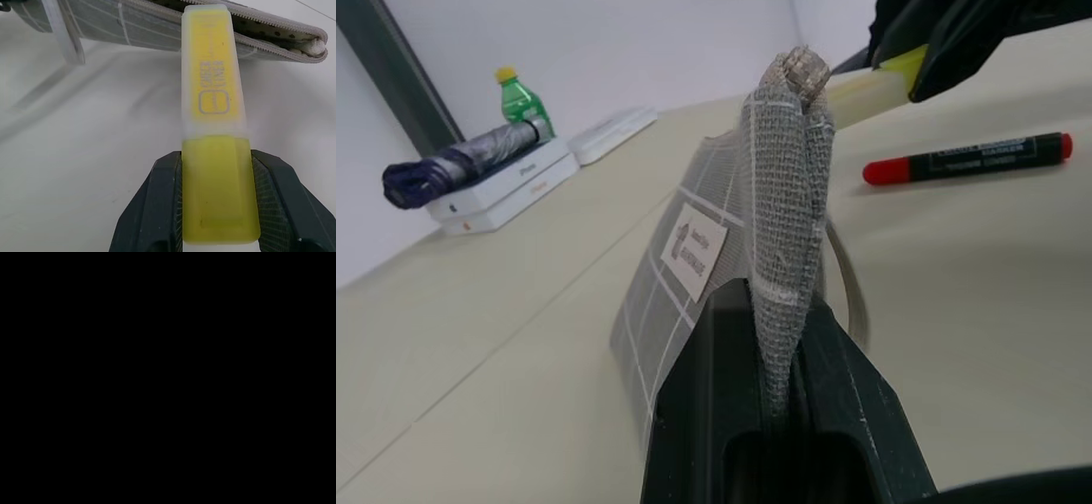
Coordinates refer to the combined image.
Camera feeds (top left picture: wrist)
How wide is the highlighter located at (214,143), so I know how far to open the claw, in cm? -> ~2.2 cm.
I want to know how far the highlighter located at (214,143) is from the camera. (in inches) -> ~3.5 in.
